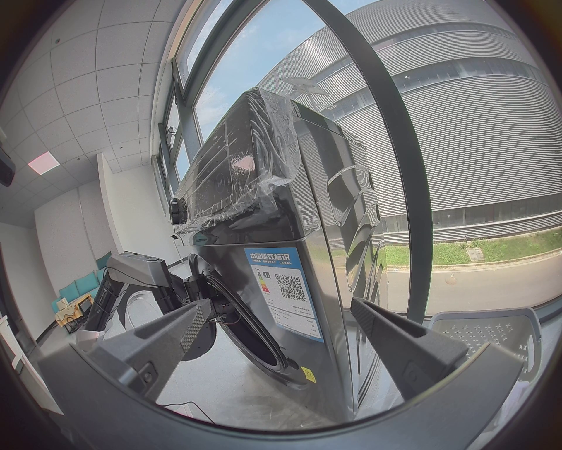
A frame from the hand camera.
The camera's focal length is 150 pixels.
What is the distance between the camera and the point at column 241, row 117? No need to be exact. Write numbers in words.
four inches
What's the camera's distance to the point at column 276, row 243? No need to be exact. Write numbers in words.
five inches
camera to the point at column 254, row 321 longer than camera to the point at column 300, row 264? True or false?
true
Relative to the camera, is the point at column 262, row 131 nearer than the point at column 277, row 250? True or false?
true
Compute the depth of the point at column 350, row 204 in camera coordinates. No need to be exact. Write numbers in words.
seven inches
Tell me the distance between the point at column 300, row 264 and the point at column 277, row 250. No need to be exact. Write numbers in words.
one inch
